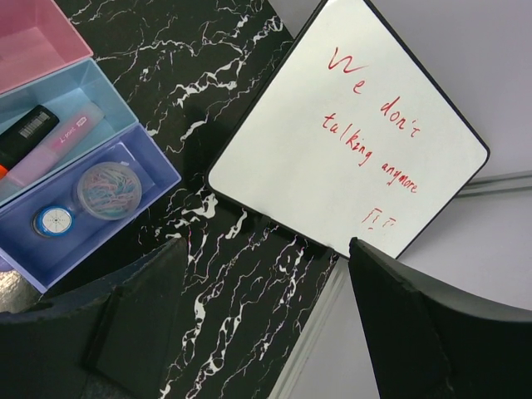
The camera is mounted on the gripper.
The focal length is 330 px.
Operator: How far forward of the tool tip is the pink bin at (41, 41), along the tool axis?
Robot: 279 millimetres
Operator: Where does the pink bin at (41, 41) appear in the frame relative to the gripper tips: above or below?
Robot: above
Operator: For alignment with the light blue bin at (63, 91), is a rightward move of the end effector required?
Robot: no
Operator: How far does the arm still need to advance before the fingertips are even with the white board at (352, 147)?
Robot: 282 millimetres
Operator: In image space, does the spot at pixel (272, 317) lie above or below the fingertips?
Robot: below
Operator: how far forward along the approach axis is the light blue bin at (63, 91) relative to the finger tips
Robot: 236 millimetres
